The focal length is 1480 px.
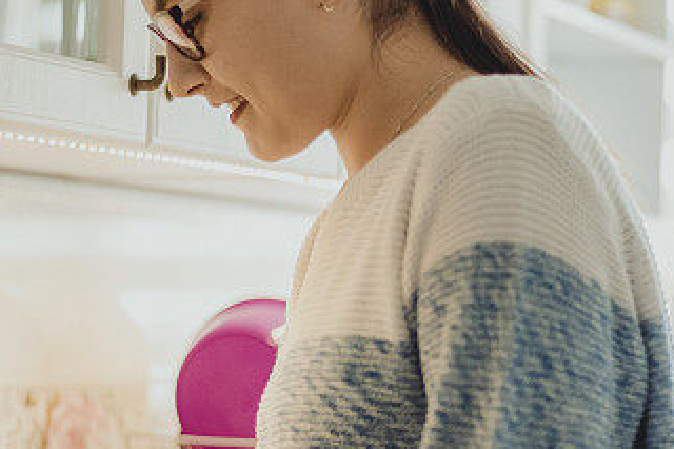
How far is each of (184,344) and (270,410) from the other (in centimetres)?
122

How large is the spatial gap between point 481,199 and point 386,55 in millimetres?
244

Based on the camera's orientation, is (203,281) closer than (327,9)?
No

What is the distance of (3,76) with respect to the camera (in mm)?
1308

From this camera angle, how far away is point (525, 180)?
823 mm

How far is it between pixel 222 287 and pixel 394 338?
1.41m

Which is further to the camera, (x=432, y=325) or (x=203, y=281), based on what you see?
(x=203, y=281)

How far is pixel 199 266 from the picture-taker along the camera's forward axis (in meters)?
2.19

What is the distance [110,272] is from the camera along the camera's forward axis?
1975mm

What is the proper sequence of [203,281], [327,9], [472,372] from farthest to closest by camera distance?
[203,281] > [327,9] > [472,372]

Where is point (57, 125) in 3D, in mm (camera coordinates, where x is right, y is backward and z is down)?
(-258, -1377, -91)

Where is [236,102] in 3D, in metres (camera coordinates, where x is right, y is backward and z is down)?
(-0.08, -1.13, -0.09)

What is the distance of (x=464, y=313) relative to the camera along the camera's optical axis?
80 cm

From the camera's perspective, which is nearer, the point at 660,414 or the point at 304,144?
the point at 660,414

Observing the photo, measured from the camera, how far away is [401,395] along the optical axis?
0.85 meters

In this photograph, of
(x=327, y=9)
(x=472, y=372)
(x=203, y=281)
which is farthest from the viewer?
(x=203, y=281)

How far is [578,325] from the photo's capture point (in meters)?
0.80

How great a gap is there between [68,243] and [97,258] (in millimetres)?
68

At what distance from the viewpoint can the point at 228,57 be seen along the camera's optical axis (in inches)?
42.4

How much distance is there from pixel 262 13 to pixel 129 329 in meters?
1.04

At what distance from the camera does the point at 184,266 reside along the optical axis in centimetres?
215

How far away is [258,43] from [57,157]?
656mm

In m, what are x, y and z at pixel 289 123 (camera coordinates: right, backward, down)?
(-0.03, -1.07, -0.07)
